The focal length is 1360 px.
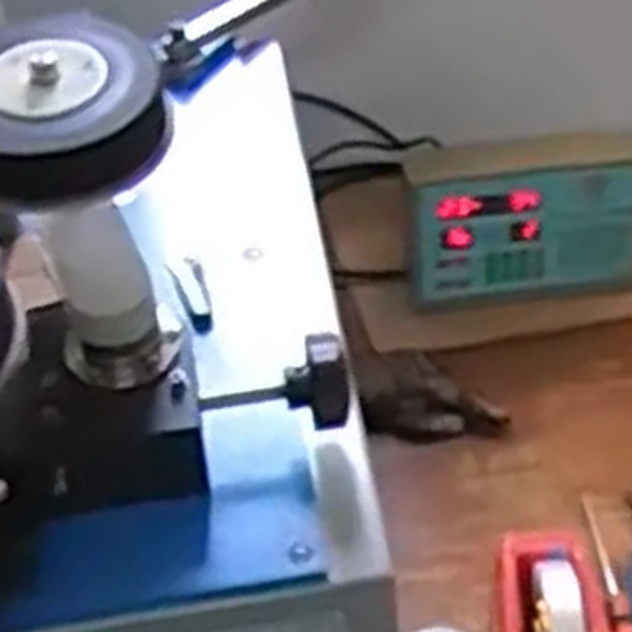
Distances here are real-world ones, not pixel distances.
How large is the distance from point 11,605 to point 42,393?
0.125 m

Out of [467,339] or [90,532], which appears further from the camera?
[467,339]

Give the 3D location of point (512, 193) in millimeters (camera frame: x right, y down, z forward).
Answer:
(179, -112, 1233)

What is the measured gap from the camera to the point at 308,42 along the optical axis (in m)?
1.398

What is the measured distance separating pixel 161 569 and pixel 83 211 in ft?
0.731

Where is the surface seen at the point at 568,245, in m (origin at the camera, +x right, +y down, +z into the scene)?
(0.234, -0.065, 1.253)

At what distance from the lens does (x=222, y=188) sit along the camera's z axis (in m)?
1.070

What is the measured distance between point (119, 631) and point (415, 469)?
36.1 centimetres

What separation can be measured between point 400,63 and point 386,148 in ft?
0.365

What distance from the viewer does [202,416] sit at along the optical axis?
0.882 m

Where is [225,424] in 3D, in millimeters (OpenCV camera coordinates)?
(-57, 69, 892)

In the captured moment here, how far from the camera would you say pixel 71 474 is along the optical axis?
0.828 metres

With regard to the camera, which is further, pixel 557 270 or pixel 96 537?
pixel 557 270

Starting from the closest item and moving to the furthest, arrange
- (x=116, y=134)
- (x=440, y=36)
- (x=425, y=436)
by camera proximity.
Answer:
1. (x=116, y=134)
2. (x=425, y=436)
3. (x=440, y=36)

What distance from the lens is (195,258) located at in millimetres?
999

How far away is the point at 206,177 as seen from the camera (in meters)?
1.082

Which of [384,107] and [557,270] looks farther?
[384,107]

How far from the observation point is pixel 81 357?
34.03 inches

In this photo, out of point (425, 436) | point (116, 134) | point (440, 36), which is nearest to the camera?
point (116, 134)

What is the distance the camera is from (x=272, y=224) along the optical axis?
1.040m

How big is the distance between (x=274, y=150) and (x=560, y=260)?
12.32 inches

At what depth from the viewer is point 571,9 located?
141.7 cm

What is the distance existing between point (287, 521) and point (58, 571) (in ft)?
0.463
